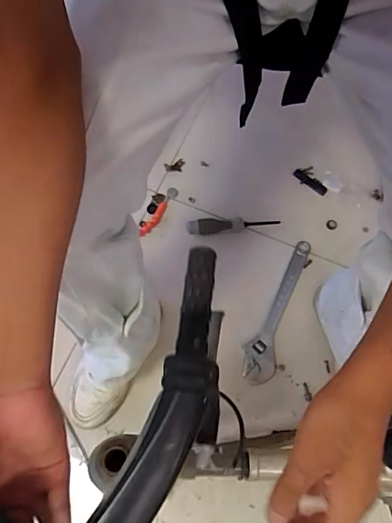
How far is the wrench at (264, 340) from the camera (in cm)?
88.0
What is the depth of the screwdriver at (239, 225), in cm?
92.8
